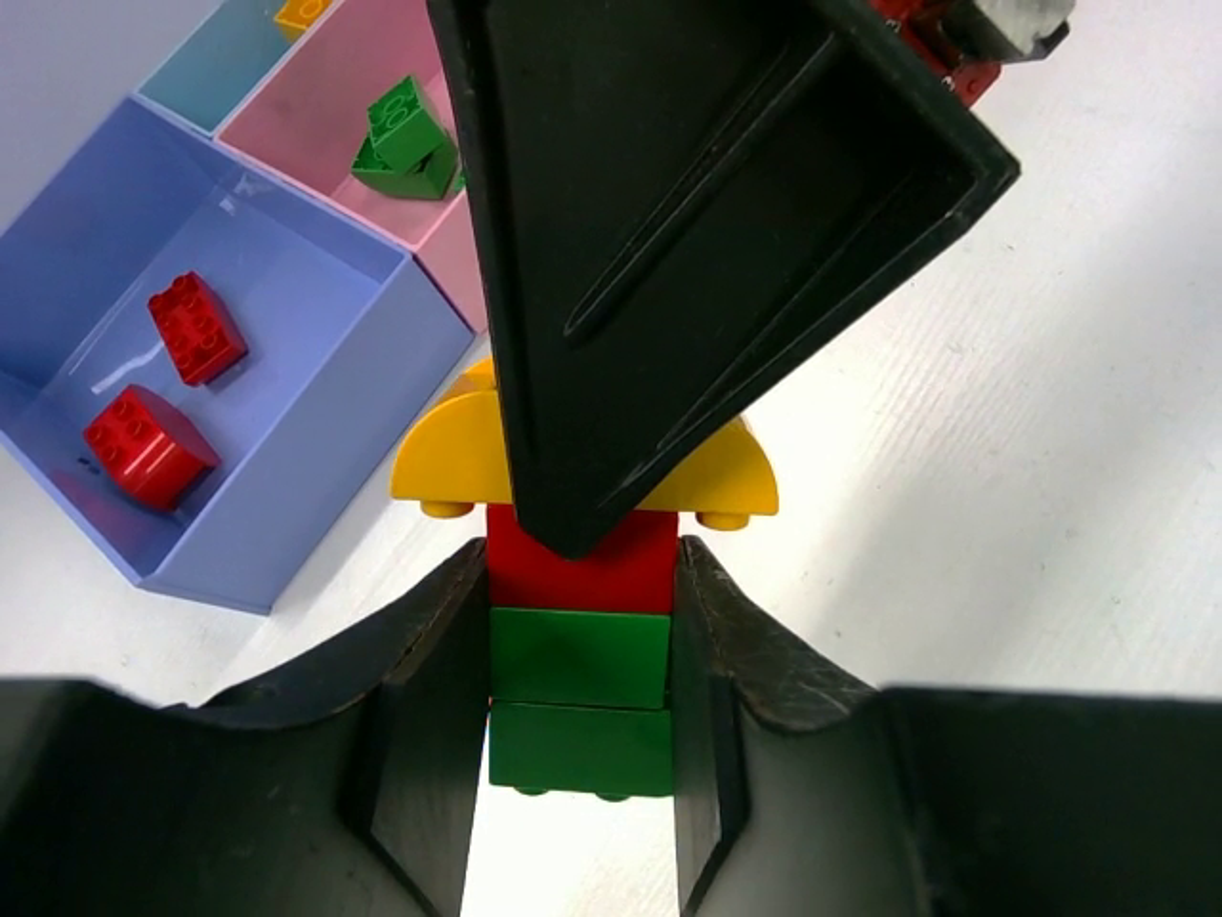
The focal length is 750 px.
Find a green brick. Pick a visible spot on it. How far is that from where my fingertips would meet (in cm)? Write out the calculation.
Where the fingertips would meet: at (576, 555), depth ≈ 14.9 cm
Green brick: at (405, 140), depth ≈ 35.8 cm
Forward = object depth - fingertip depth = 35.8 - 14.9 = 20.9 cm
Right of the fingertips ≈ -9.0 cm
Down from the fingertips ≈ -17.6 cm
Straight-line distance = √(forward² + right² + down²) = √(20.9² + (-9.0)² + (-17.6)²) = 28.8 cm
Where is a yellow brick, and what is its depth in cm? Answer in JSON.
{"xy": [442, 467], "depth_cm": 11.9}
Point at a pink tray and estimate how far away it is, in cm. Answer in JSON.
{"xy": [365, 77], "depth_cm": 40.1}
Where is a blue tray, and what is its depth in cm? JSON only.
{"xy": [325, 459], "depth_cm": 32.3}
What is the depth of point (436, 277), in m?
0.318
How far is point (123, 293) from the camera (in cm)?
43.4
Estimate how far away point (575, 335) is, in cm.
9.7
